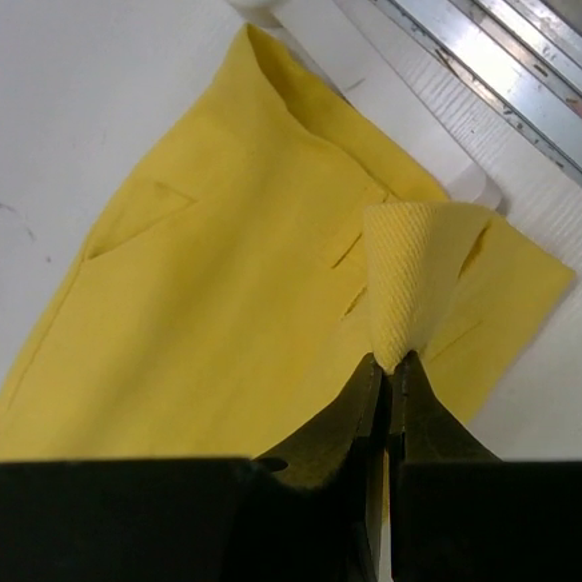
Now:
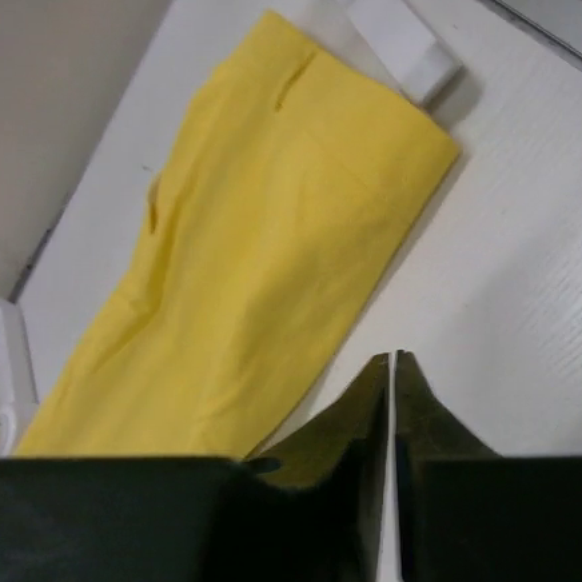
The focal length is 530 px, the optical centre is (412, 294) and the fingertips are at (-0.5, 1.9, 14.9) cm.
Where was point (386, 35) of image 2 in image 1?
[415, 138]
